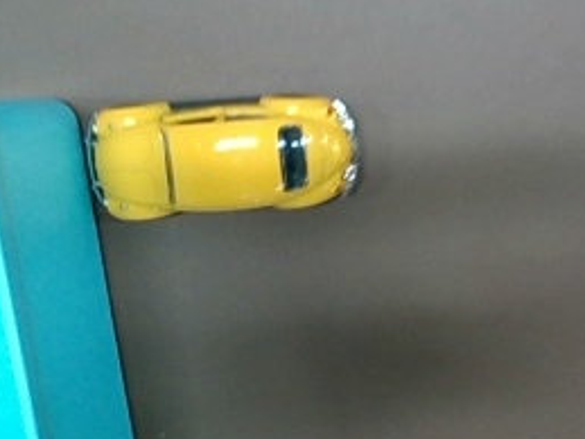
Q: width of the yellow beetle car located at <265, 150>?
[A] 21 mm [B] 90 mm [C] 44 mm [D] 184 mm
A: [C] 44 mm
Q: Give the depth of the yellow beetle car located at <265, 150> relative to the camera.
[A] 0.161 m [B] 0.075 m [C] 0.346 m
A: [C] 0.346 m
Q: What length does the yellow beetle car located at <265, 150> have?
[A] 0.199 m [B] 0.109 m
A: [B] 0.109 m
